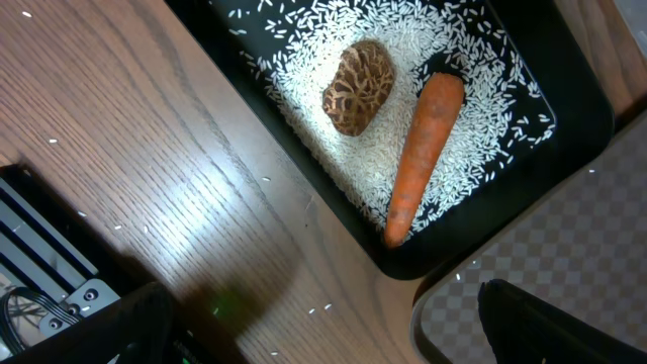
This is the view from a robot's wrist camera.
### Would you say the carrot is narrower than 1 cm?
No

### Imagine sliding the black tray at (531, 20) to where the carrot at (443, 91) is: how far left/right, up/down and forward/back does it go, by the camera's axes?
Left 5.9 cm; down 4.8 cm; forward 0.2 cm

